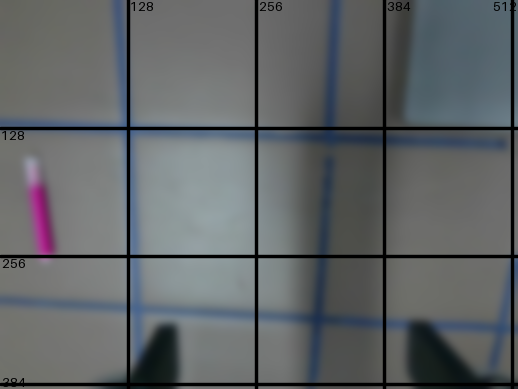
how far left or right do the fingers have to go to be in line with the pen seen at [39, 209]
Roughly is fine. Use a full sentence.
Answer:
Lining my fingers up with the pen seen at [39, 209] takes a sideways move of 0.28 metres left.
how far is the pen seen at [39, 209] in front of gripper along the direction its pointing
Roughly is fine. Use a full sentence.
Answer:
Only counting the approach direction, the pen seen at [39, 209] is forward of the fingertip plane by 0.29 metres.
